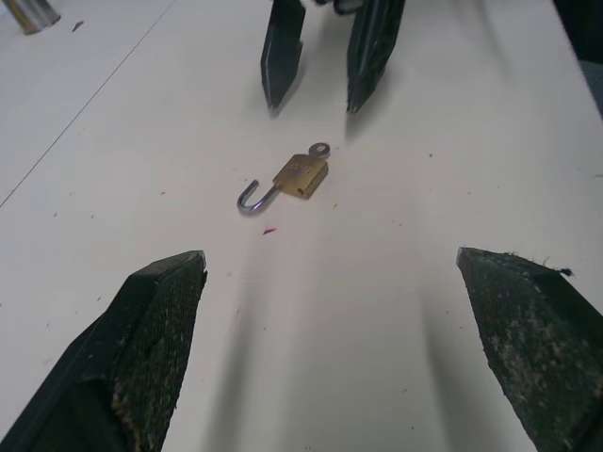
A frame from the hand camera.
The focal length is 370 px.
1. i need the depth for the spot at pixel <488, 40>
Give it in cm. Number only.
24.1
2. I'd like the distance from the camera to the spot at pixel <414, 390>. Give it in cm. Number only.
13.5
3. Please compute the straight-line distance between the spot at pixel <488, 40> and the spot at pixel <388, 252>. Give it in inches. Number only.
6.8
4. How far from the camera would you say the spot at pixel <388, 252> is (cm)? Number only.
17.0
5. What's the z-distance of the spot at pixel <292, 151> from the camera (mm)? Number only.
222
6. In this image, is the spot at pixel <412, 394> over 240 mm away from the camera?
No.
